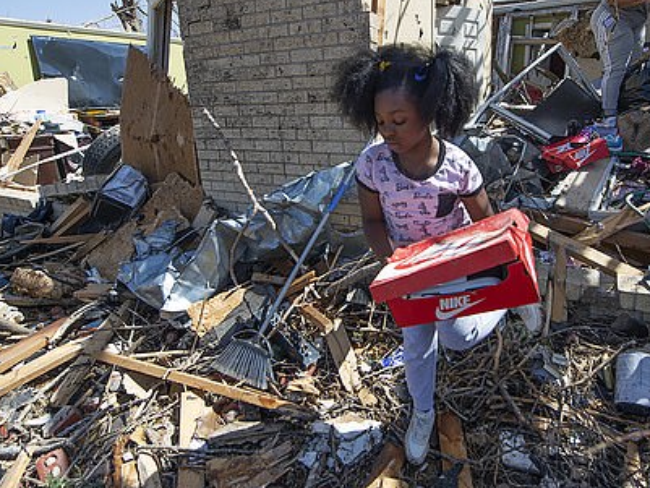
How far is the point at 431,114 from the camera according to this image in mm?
1981

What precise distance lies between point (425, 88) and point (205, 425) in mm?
2282

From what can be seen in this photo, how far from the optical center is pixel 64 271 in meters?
4.97

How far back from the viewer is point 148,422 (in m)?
2.97

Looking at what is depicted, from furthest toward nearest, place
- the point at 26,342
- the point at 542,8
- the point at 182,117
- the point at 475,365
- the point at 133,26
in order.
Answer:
the point at 133,26 > the point at 542,8 > the point at 182,117 > the point at 26,342 > the point at 475,365

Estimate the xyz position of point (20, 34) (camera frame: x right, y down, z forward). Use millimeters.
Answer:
(-8305, -5844, 13518)

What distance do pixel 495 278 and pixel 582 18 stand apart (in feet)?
31.2

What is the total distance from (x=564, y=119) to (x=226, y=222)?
3774mm

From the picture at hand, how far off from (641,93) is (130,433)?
19.6 ft

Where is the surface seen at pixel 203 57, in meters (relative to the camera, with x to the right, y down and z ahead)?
(-1.16, -1.83, 4.51)

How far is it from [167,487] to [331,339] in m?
1.19

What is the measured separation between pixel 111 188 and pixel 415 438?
14.7ft

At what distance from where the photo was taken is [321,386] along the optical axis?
115 inches

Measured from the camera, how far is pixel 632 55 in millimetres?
4203

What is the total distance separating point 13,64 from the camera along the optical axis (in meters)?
13.5

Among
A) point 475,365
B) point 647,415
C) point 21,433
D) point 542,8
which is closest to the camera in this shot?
point 647,415

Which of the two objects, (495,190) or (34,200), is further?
(34,200)

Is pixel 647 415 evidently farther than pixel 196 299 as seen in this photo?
No

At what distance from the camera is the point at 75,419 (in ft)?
10.7

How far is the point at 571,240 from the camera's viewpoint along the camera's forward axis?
2.92 metres

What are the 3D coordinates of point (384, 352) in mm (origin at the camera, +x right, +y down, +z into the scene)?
(426, 737, 3072)

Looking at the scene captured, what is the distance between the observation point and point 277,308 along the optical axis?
3398mm

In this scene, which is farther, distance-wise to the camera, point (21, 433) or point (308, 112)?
point (308, 112)
